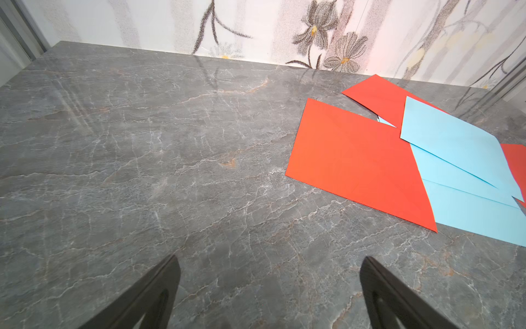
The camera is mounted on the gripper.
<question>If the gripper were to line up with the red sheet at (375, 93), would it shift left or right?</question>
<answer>It's right for the red sheet at (375, 93).</answer>
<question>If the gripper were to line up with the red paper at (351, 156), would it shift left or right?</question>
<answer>It's right for the red paper at (351, 156).</answer>
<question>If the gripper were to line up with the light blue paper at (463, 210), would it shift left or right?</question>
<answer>It's right for the light blue paper at (463, 210).</answer>
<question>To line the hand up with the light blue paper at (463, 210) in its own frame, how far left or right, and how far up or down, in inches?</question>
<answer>The gripper should go 10.1in right and 2.9in down.</answer>
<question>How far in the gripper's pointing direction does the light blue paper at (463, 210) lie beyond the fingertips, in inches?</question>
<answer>I'd say 5.0in.</answer>
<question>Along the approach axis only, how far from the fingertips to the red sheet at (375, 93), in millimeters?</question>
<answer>Estimated 374mm.</answer>
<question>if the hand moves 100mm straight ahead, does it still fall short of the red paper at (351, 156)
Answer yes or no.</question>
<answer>Yes.</answer>
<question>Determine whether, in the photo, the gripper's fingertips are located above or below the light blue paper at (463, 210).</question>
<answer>In the photo, the gripper's fingertips are below the light blue paper at (463, 210).</answer>
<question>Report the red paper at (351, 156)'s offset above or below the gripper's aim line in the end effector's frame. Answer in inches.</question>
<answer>It's 1.0in down.</answer>
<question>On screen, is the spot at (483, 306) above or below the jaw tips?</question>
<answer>In the photo, the spot at (483, 306) is below the jaw tips.</answer>
